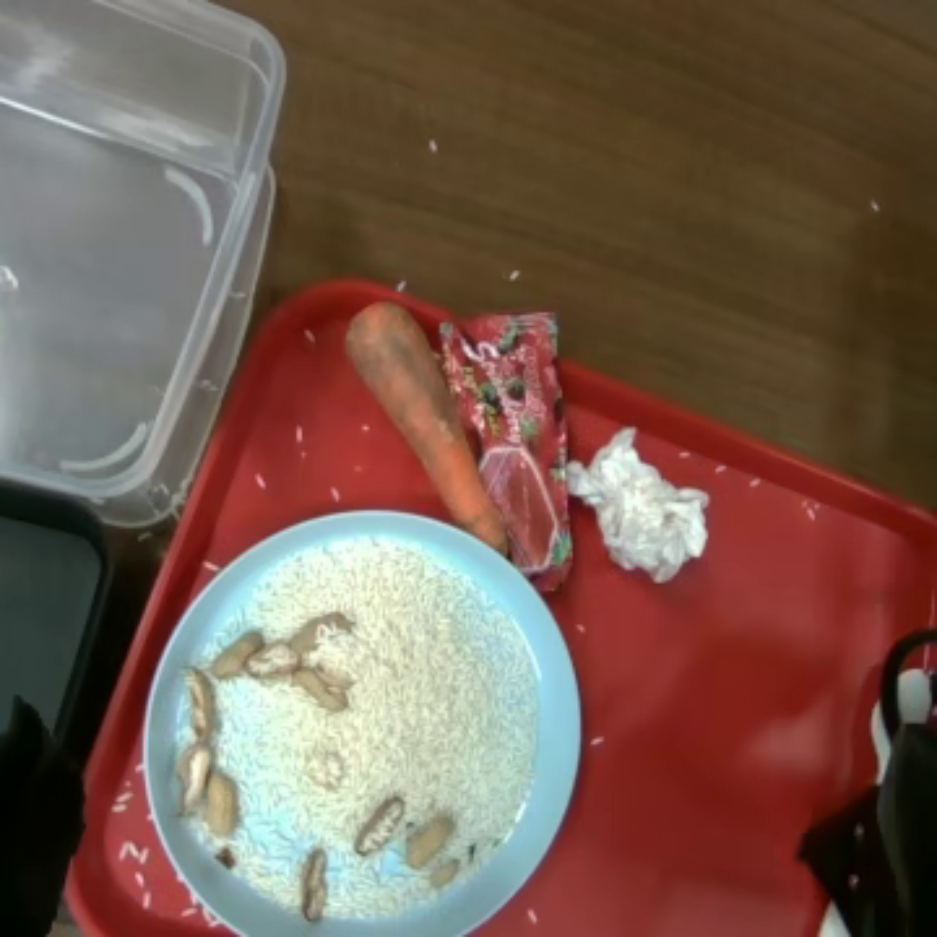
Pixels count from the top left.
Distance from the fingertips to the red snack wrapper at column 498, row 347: 31.9 centimetres.
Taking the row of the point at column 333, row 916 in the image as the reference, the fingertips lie above it.
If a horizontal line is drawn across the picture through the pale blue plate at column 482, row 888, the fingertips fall above it.
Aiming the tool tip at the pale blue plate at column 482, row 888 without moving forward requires 0.1 centimetres right and 25.2 centimetres down.
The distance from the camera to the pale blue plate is 36.6 centimetres.
